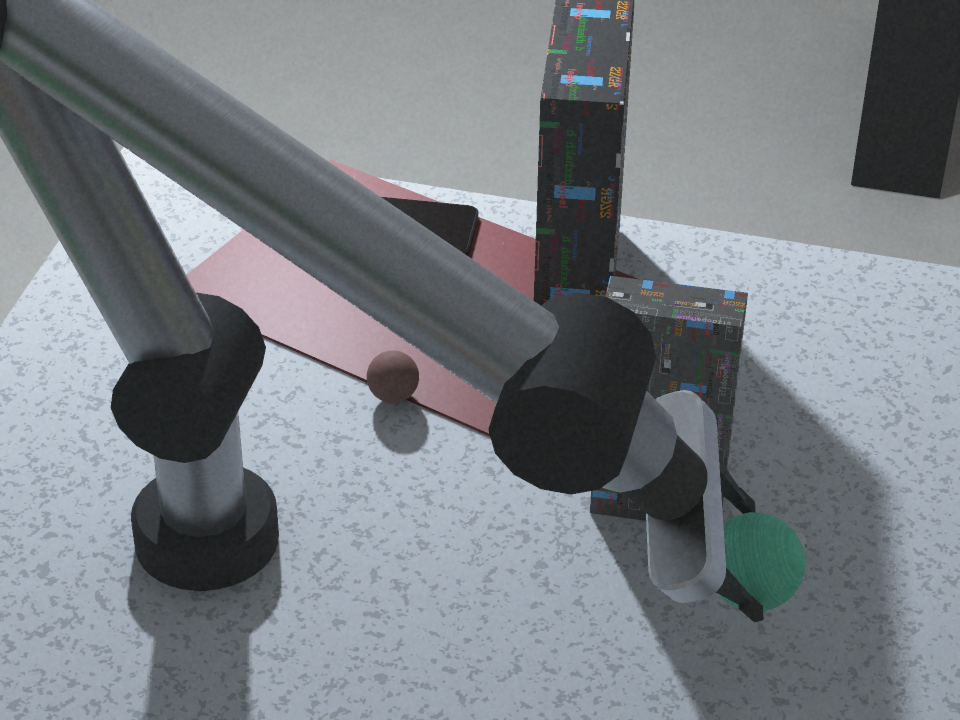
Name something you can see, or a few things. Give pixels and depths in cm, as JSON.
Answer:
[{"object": "ball", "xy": [764, 557], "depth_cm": 128.8}]

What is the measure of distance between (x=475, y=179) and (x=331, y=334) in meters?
1.45

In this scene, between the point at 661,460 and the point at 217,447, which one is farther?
the point at 217,447

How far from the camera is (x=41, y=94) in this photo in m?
1.20

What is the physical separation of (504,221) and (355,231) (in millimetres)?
621

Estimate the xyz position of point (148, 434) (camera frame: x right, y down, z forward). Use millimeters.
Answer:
(-215, 48, 1326)

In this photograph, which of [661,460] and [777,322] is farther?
[777,322]

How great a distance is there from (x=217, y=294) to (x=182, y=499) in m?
0.31

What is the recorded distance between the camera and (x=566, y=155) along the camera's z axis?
1.48 m

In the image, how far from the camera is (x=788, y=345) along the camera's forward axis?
1.61m

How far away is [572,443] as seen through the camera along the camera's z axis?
1.10m

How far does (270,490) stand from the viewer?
4.710 feet

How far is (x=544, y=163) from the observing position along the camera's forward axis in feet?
4.89

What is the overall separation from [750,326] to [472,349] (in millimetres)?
561

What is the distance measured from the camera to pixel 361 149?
3.10 m

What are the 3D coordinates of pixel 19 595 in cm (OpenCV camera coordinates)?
(-31.5, 16.1, 140.1)

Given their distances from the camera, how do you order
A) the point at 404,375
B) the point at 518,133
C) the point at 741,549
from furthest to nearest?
the point at 518,133 → the point at 404,375 → the point at 741,549

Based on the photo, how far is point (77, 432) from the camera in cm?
152.9
